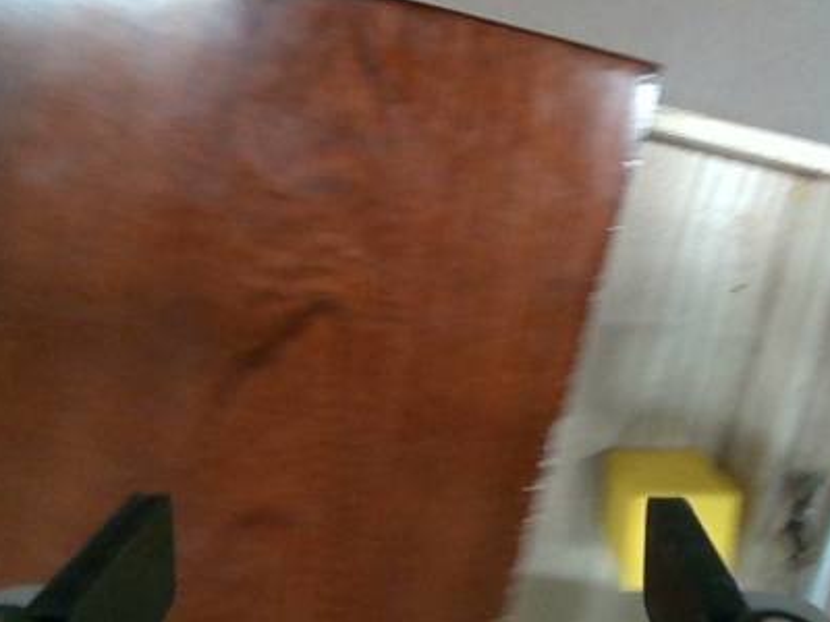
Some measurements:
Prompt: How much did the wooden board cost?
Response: Can't tell from a photo.

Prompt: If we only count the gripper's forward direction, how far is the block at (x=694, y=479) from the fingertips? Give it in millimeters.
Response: About 220 mm.

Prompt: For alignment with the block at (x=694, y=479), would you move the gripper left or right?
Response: Right.

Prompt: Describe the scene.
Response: A glossy reddish-brown wooden panel with a rough right edge fills most of the view. To its right is a paler, streaked wooden surface with a yellow block on it, and a plain grey area lies beyond at the top. Two dark gripper fingers reach in from the bottom, and the picture is somewhat blurry.

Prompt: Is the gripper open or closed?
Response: It's open.

